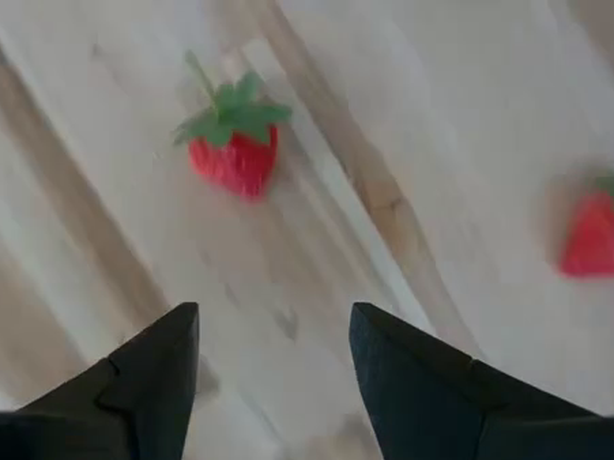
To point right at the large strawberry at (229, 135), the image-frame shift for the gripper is up.
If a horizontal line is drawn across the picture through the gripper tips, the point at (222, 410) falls below it.
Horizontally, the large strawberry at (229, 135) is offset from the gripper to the left.
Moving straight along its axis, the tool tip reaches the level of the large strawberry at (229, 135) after 6.2 cm.
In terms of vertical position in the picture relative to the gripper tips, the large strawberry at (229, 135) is further up.
